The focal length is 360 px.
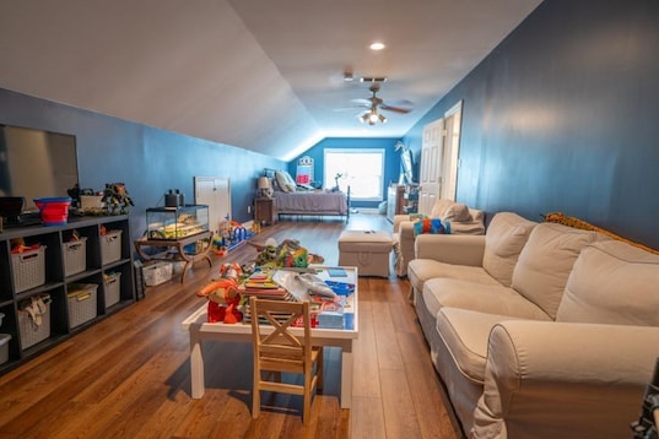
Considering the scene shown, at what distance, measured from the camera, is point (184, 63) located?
3.15 meters

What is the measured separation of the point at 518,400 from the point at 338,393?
97cm

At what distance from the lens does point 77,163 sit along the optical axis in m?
2.87

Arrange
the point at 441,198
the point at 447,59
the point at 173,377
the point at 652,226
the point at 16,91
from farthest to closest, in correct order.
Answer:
1. the point at 441,198
2. the point at 447,59
3. the point at 16,91
4. the point at 173,377
5. the point at 652,226

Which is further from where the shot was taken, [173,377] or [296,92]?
[296,92]

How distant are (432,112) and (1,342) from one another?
6.43 m

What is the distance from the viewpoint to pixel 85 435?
4.94ft

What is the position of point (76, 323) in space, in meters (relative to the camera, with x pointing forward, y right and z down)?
(2.45, -1.75, 0.72)

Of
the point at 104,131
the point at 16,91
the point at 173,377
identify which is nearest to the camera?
the point at 173,377

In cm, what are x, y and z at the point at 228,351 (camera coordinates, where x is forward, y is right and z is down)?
(224, -63, 83)

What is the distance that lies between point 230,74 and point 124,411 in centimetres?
323

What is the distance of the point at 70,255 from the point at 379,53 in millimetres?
3241

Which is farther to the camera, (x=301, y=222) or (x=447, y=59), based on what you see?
(x=301, y=222)

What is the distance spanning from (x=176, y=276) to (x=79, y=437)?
96.4 inches

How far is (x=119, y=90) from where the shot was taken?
2985mm

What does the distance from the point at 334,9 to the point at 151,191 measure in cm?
265

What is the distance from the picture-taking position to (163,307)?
2.97 meters

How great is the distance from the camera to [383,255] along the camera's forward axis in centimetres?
385

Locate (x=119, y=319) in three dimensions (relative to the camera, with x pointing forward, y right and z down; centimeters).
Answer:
(271, -161, 77)

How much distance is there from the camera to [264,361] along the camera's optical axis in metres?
1.63

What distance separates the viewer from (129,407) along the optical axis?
1.70m

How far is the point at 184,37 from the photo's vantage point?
111 inches

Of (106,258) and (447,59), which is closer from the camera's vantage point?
(106,258)
